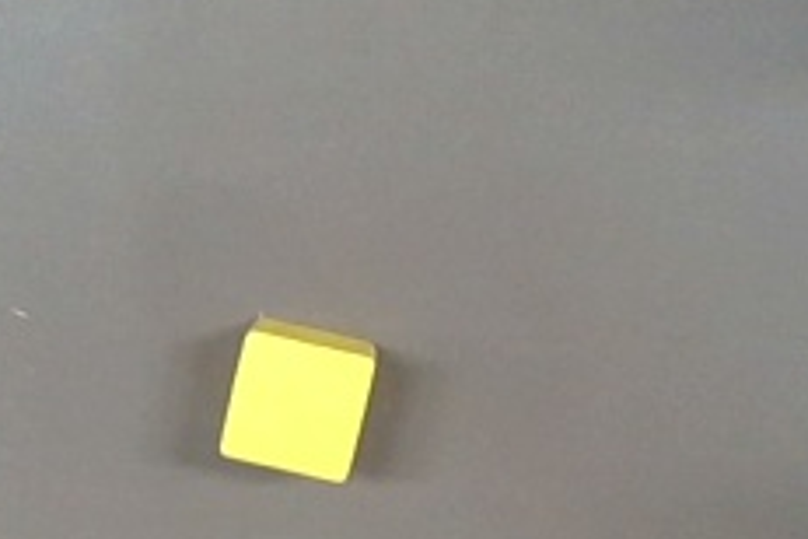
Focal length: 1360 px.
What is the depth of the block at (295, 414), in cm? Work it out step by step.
Real span: about 5.3 cm
Opposite edges: (283, 470), (314, 333)
Span in pixels = sqrt((314 - 283)^2 + (470 - 333)^2) = 140 px
Depth = focal length * real span / span in pixels = 1360 * 5.3 / 140 = 51.5 cm
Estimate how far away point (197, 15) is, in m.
0.53
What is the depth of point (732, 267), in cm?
53.8
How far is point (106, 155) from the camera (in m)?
0.54
